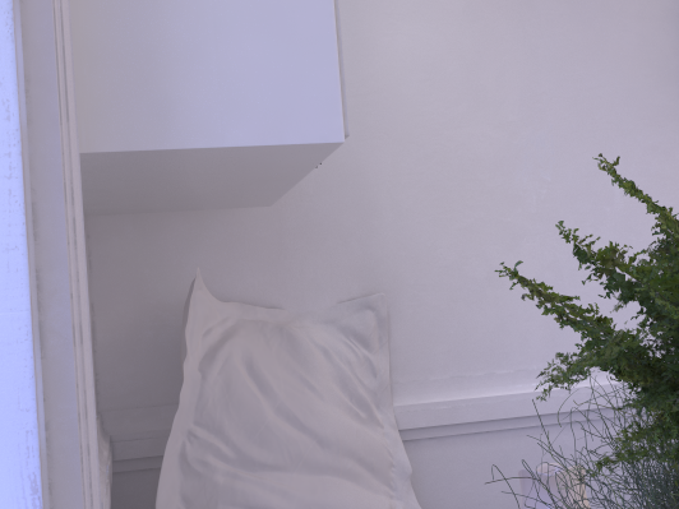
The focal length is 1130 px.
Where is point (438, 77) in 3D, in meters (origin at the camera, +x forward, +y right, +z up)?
(2.67, 0.23, 0.42)

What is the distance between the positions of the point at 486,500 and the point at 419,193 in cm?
73

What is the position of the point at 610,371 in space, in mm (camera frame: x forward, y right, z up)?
(807, 196, -85)

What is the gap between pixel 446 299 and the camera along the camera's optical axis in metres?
2.63

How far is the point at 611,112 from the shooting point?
2.74 m

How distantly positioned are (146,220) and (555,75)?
104 cm

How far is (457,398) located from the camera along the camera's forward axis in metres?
2.60

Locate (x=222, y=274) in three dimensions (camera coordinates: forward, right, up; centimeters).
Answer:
(254, -26, -5)

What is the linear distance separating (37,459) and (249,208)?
1.38 metres

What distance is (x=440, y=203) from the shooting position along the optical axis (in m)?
2.64

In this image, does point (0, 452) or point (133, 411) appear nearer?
point (0, 452)

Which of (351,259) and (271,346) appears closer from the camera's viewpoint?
(271,346)

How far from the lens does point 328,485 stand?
2.31 metres

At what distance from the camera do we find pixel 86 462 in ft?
4.54

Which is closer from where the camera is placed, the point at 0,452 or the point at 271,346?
the point at 0,452

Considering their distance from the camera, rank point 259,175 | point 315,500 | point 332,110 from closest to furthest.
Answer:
1. point 332,110
2. point 259,175
3. point 315,500

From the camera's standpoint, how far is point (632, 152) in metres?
2.75

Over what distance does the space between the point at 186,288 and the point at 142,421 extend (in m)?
0.30

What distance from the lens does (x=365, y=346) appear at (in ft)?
8.40

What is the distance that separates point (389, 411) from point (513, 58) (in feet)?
2.94

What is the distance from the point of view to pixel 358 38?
8.65ft

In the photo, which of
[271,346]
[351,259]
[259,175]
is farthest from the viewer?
[351,259]

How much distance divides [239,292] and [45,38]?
1233 mm
